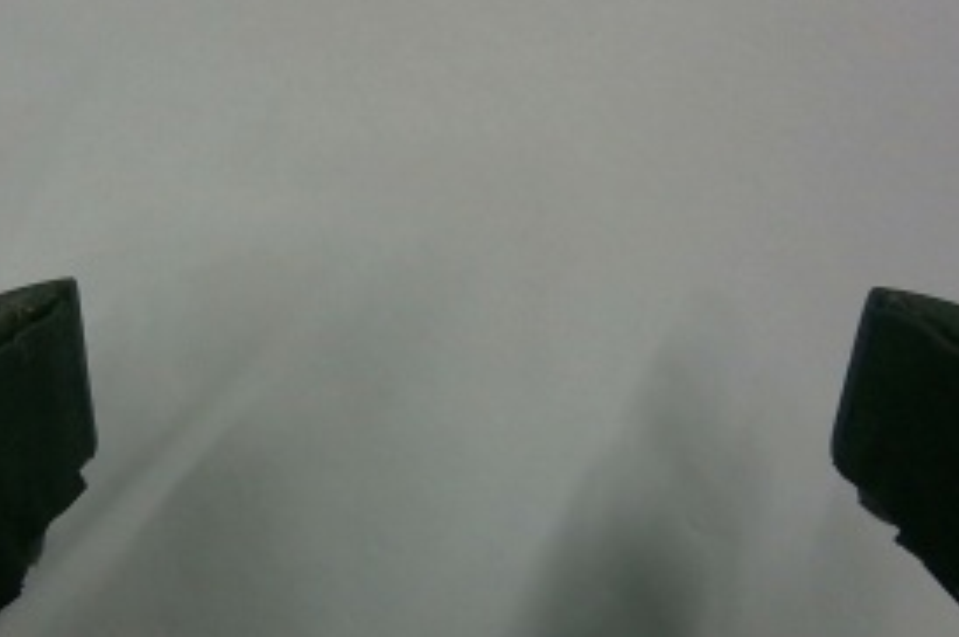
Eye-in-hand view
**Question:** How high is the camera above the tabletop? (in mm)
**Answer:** 114mm

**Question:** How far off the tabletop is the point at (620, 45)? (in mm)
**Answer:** 0mm

